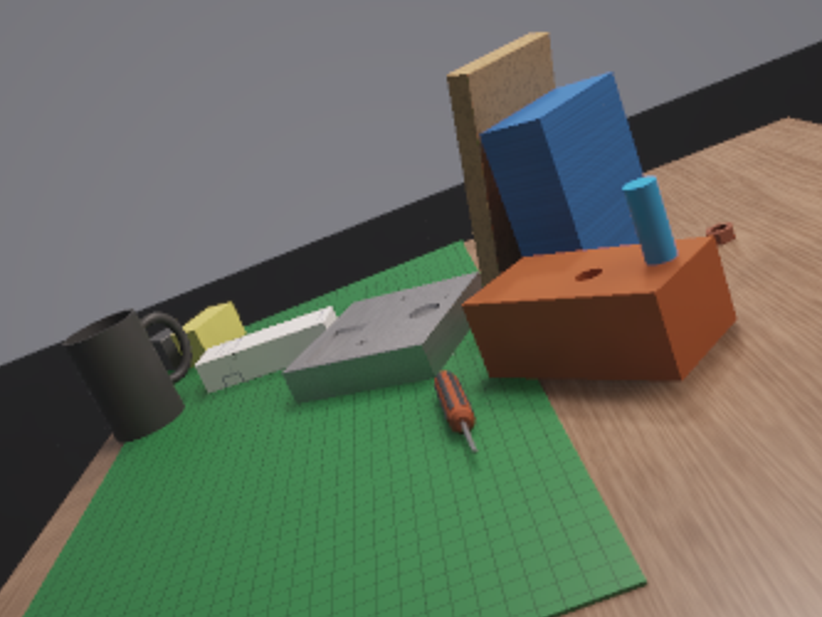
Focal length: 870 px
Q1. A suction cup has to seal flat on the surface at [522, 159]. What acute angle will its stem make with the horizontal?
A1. About 0°

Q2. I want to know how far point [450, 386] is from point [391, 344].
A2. About 94 millimeters

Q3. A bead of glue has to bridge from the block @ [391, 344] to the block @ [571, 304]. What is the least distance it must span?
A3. About 50 millimeters

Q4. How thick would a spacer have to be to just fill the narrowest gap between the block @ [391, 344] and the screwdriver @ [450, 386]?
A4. About 32 millimeters

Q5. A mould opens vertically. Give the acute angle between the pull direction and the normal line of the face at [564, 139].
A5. About 90°

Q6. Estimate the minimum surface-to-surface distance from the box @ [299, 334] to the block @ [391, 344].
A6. About 11 millimeters

